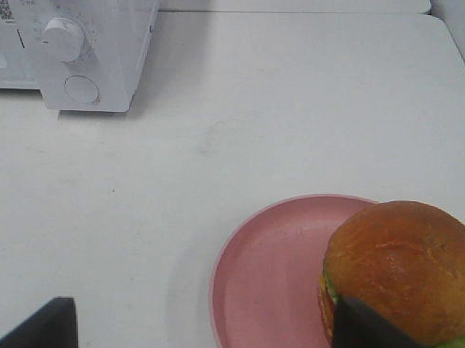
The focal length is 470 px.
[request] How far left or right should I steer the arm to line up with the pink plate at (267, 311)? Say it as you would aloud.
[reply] Right: five centimetres.
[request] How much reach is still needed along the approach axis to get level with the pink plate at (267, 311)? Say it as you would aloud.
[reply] Twenty-two centimetres.
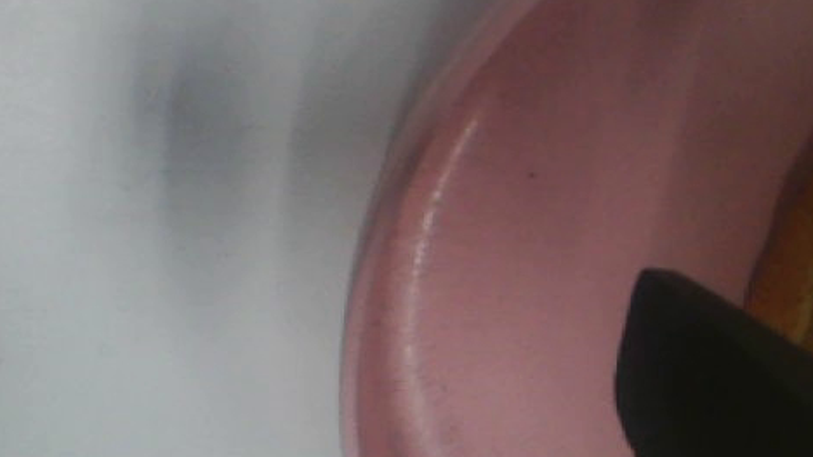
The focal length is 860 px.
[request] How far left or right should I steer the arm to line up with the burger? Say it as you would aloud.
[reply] Right: eleven centimetres.
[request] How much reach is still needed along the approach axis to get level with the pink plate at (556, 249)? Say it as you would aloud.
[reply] Six centimetres.
